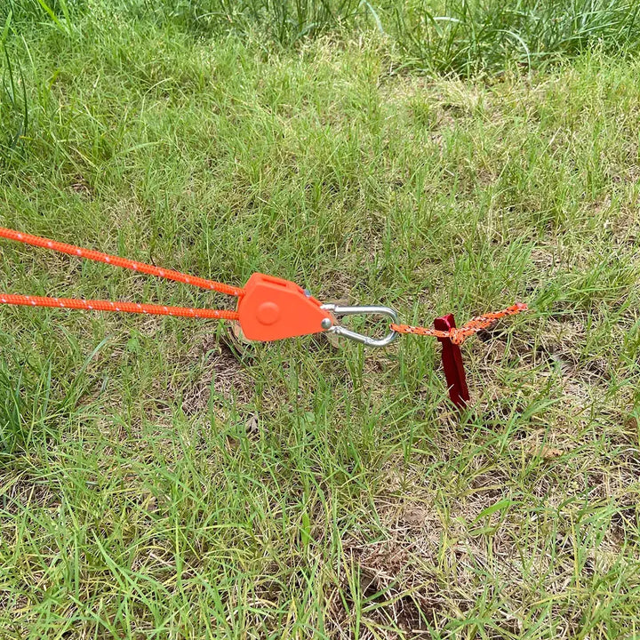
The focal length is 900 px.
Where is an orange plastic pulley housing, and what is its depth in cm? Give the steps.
Position in the image: (279, 310)
Edges: (239, 302), (332, 321)
Size in the image = sqrt((332 - 239)^2 + (321 - 302)^2) = 95 px
Physical size: about 6.3 cm
Distance from the camera = focal length * physical size / size in the image = 900 * 6.3 / 95 = 59.7 cm
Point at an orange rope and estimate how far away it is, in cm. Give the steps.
Position in the image: (464, 329)
Edges: (393, 329), (526, 309)
Size in the image = sqrt((526 - 393)^2 + (329 - 309)^2) = 134 px
Physical size: about 9.3 cm
Distance from the camera = focal length * physical size / size in the image = 900 * 9.3 / 134 = 62.5 cm
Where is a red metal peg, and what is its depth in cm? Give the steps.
Position in the image: (452, 364)
Edges: (443, 316), (461, 408)
Size in the image = sqrt((461 - 443)^2 + (408 - 316)^2) = 94 px
Physical size: about 6.6 cm
Distance from the camera = focal length * physical size / size in the image = 900 * 6.6 / 94 = 63.2 cm
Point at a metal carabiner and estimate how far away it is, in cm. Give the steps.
Position in the image: (364, 312)
Edges: (321, 308), (396, 332)
Size in the image = sqrt((396 - 321)^2 + (332 - 308)^2) = 79 px
Physical size: about 5.3 cm
Distance from the camera = focal length * physical size / size in the image = 900 * 5.3 / 79 = 60.4 cm
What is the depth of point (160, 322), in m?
0.731
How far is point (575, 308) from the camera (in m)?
0.714
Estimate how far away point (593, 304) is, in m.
0.718
